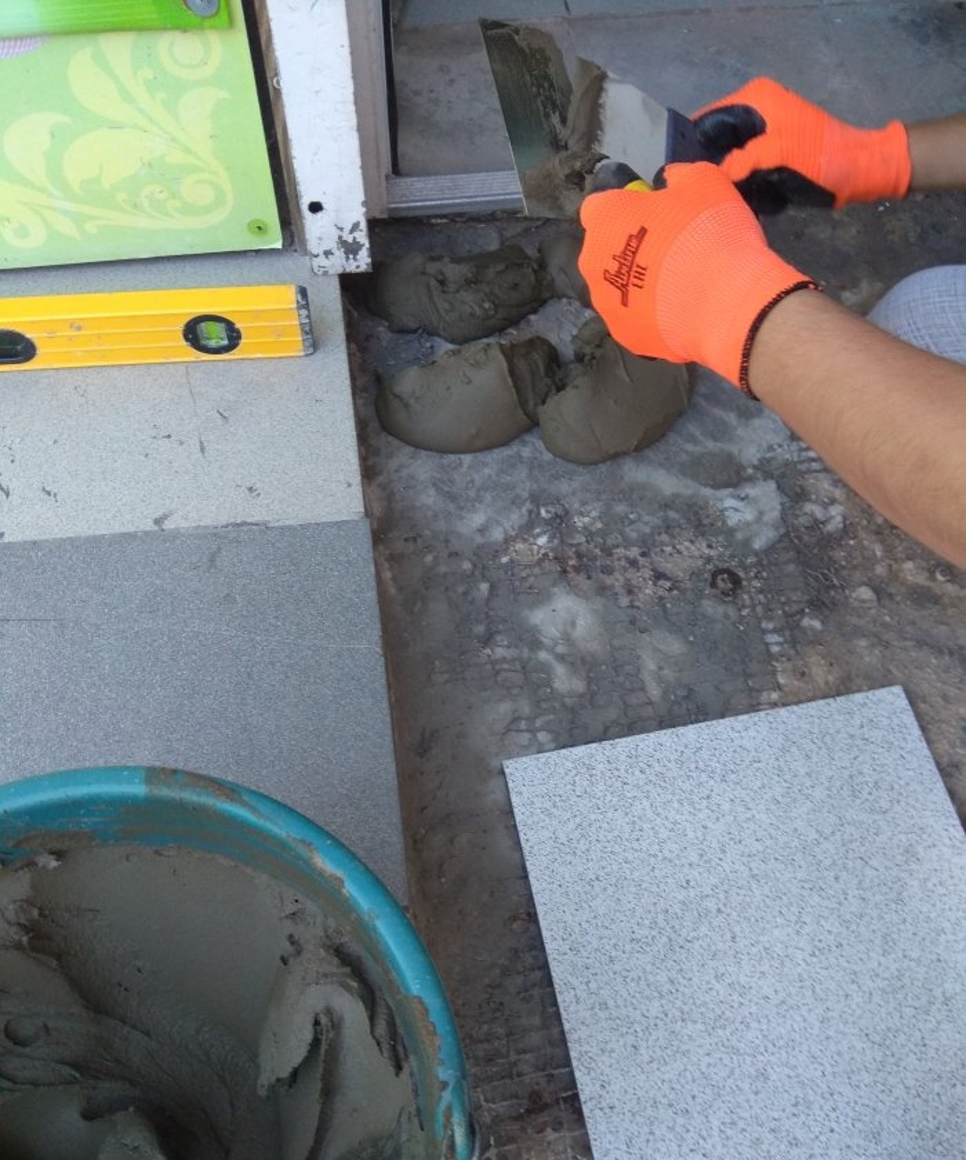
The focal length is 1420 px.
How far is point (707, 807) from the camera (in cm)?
93.2
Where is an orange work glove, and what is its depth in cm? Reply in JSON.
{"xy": [683, 269], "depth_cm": 83.9}
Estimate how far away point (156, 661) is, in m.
0.907
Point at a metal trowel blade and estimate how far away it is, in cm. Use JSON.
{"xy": [530, 105], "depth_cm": 105.5}
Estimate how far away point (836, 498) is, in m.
1.079
